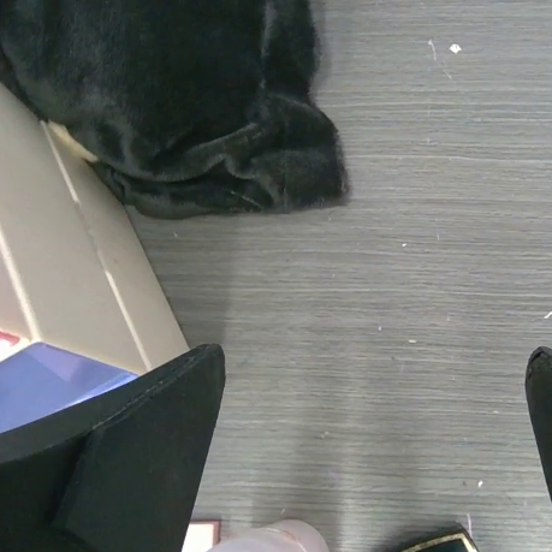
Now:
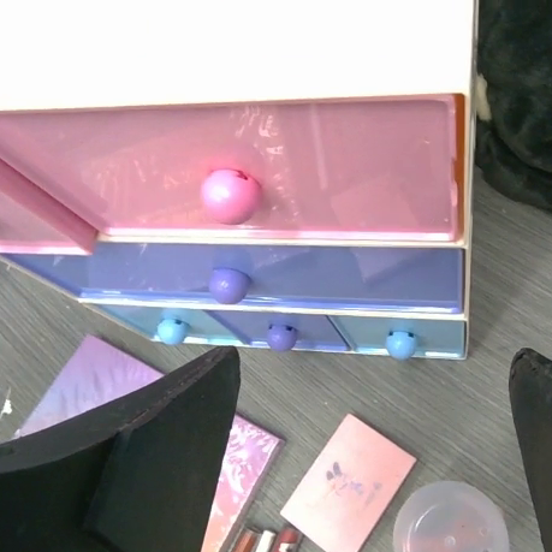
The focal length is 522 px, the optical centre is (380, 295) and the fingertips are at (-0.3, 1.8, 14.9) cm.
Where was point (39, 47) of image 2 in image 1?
out of view
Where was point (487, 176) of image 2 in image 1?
[140, 209]
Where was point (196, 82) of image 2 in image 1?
out of view
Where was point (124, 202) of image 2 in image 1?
out of view
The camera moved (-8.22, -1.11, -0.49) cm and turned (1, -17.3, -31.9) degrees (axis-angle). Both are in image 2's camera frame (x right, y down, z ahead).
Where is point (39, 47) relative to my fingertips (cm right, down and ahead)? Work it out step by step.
In image 1: out of view, so can't triangulate
Depth by eye ≈ 15.3 cm
Right of the camera ≈ -10.2 cm
Down from the camera ≈ -7.4 cm
From the fingertips = (right, down, depth) − fingertips = (-10.2, -7.4, 15.3) − (-0.3, 1.8, 14.9) = (-9.9, -9.2, 0.4) cm
Would closing now pinch that exact spot? no
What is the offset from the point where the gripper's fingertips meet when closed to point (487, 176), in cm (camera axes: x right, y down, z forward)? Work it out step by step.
In image 1: (140, 209)
Lens distortion: small
With the camera's turn undone = (140, 209) rotated by (-1, 17.3, 31.9) degrees = (377, 159)
Disparity in x = 377 − 487 = -110 px
Pixels from centre = 377 − 380 = -3 px
Depth = (focal length × move right − pixels from centre × move ahead) / disparity = (522 × (-8.22) − (-3) × (-0.49)) / (-110) = (-4290.84 − 1.47) / (-110) = -4292.31 / (-110) = 39.0 cm
Right of the camera = (x − centre x) × depth / focal length = (487 − 380) × 39.0 / 522 = 8.0 cm
Down from the camera = (y − centre y) × depth / focal length = (176 − 295) × 39.0 / 522 = -8.9 cm
From the fingertips = (right, down, depth) − fingertips = (8.0, -8.9, 39.0) − (-0.3, 1.8, 14.9) = (8.3, -10.7, 24.1) cm
Would closing now pinch that exact spot? no
